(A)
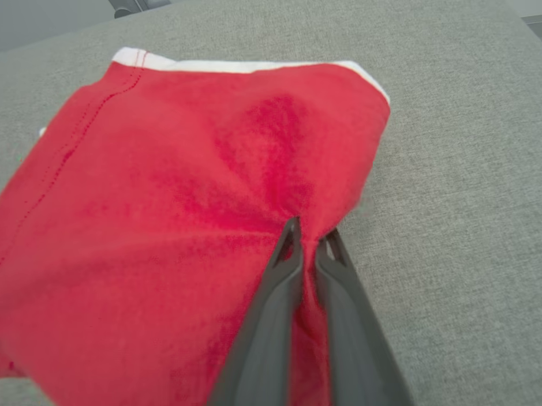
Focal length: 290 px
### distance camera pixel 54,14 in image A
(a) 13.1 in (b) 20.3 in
b

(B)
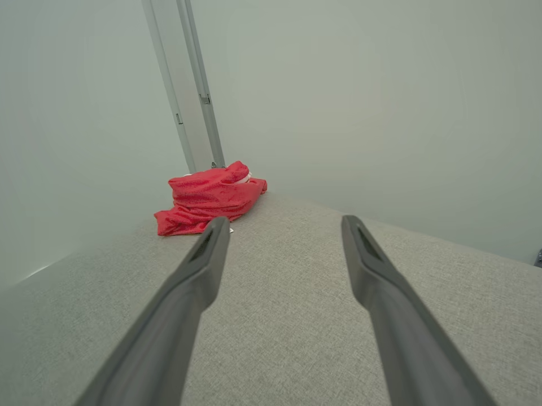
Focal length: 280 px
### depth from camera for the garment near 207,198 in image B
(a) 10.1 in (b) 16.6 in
b

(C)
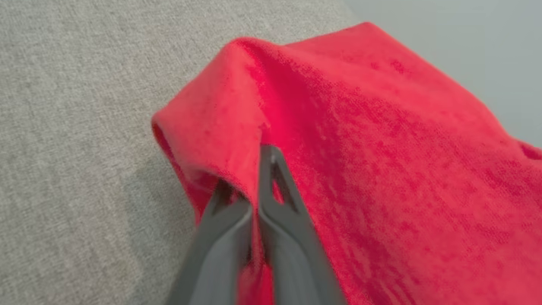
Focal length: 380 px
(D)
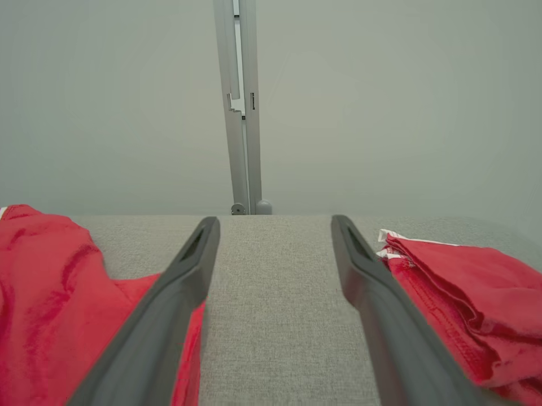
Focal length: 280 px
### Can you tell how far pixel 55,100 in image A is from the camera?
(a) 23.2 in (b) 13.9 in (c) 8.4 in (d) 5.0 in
c

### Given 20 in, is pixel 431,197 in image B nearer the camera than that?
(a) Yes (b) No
b

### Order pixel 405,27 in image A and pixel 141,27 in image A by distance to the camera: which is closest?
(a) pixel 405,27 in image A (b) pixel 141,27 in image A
a

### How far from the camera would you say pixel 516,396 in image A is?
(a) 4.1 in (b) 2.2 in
a

